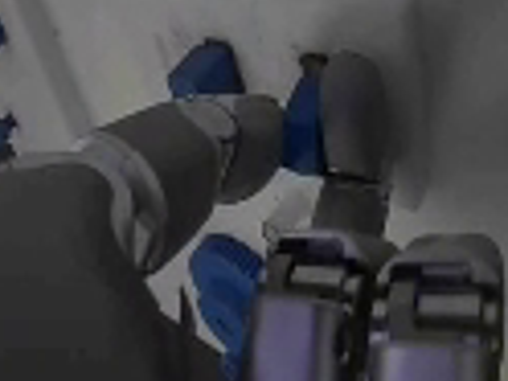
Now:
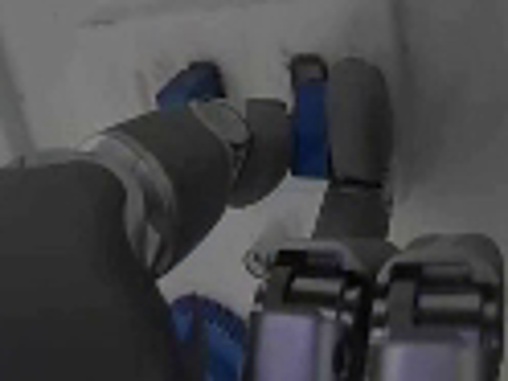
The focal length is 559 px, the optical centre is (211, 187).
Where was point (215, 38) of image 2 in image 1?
[227, 18]
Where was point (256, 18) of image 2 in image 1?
[266, 5]
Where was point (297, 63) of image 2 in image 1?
[305, 57]
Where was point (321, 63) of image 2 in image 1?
[324, 58]
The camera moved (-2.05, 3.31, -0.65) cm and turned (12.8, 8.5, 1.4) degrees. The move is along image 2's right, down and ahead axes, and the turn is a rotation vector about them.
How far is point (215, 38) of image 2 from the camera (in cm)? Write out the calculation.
Same point in image 1: (227, 18)
Lens distortion: too large to triangulate
Depth: about 16.5 cm
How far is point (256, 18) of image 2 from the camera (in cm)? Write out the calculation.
Same point in image 1: (266, 5)
Lens distortion: too large to triangulate
Depth: about 15.4 cm
